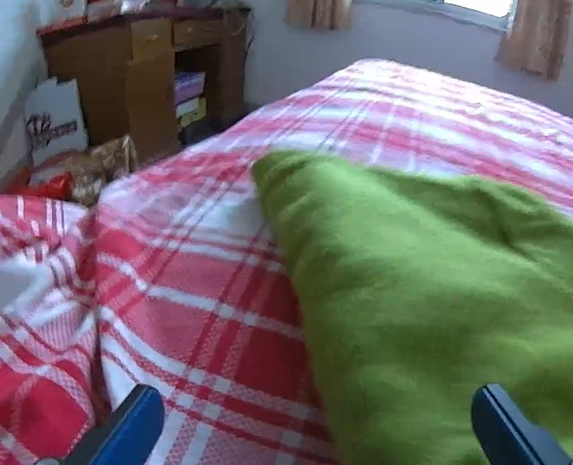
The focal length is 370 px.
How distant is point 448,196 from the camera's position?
0.231 metres

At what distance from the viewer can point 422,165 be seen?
37.2 centimetres

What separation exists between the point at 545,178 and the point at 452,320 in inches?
16.67

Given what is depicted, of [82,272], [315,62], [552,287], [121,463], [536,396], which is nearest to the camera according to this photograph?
[121,463]

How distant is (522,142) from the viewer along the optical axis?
568 millimetres

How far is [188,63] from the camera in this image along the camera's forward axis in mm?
1911

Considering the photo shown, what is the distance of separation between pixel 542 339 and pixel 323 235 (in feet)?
0.369

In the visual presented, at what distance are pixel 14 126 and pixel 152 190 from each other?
5.151 feet

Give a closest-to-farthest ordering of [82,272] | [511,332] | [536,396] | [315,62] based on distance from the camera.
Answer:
[536,396], [511,332], [82,272], [315,62]

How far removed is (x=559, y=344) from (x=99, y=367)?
8.15 inches

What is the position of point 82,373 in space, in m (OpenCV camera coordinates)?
(-0.093, 0.059, 0.139)

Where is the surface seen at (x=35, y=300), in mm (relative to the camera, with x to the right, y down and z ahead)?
(-146, 33, 176)

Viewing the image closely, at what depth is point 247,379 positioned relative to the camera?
160mm

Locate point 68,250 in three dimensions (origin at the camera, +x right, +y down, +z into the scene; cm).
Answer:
(-14.9, 0.8, 22.4)

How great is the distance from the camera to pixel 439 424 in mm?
100

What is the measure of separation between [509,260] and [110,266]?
230mm

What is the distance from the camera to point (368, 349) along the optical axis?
0.125m

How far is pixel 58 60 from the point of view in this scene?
4.314ft

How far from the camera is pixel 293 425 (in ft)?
0.473

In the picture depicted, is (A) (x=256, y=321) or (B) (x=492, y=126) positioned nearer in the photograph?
(A) (x=256, y=321)

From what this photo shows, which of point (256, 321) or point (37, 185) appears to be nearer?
point (256, 321)

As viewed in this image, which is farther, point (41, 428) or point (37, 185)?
point (37, 185)

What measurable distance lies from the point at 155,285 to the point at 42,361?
0.263 feet
